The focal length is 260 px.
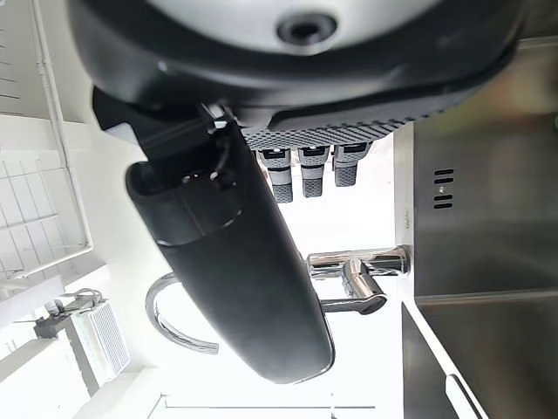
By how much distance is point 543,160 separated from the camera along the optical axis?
255 millimetres

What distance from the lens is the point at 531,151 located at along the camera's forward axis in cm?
25.6

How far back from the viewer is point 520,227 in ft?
0.89

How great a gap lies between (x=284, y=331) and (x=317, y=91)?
0.06 meters

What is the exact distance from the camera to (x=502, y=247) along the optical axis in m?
0.28

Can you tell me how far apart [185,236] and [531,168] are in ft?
1.12

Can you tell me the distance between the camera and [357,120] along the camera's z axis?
0.06m

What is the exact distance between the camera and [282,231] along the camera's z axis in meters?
0.07

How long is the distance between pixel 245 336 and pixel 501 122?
0.32 m

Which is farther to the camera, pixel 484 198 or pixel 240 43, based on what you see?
pixel 484 198

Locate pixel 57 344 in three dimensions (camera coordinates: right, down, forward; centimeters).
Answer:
(-117.5, 67.1, 138.2)

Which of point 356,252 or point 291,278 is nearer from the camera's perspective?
point 291,278

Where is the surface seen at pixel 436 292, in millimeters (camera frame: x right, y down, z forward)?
(181, 86, 302)

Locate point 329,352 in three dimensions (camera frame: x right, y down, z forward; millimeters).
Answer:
(16, 44, 85)

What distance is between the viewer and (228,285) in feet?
0.21

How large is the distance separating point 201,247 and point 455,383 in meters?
0.30

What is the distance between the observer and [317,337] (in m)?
0.08

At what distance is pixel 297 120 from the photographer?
0.06m

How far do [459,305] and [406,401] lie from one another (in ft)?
0.59

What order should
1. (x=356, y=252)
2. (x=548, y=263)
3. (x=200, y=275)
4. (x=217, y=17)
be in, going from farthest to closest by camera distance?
(x=356, y=252)
(x=548, y=263)
(x=200, y=275)
(x=217, y=17)

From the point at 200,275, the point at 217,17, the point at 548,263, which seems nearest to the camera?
the point at 217,17

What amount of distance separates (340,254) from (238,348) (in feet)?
1.13
